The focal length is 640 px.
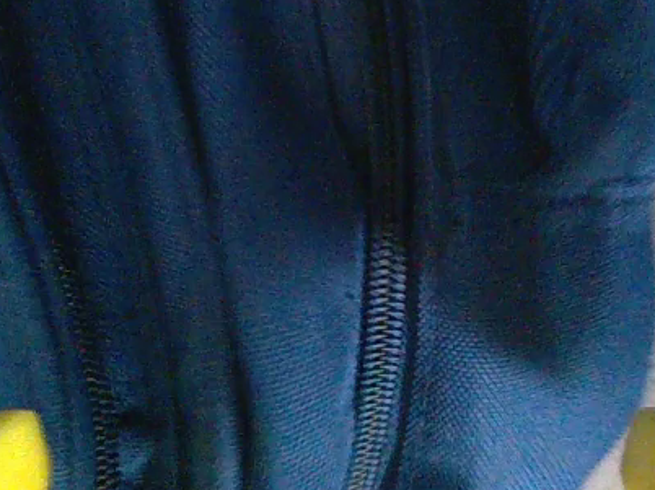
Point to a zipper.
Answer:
(378,297)

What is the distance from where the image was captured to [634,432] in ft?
0.306

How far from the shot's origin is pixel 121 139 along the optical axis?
11.2 centimetres

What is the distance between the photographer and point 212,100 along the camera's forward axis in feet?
0.352

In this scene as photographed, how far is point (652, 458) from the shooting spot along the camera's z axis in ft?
0.290

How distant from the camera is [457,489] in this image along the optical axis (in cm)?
11.7

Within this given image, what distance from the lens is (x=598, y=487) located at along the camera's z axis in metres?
0.146

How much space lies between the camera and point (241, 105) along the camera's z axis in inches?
4.21
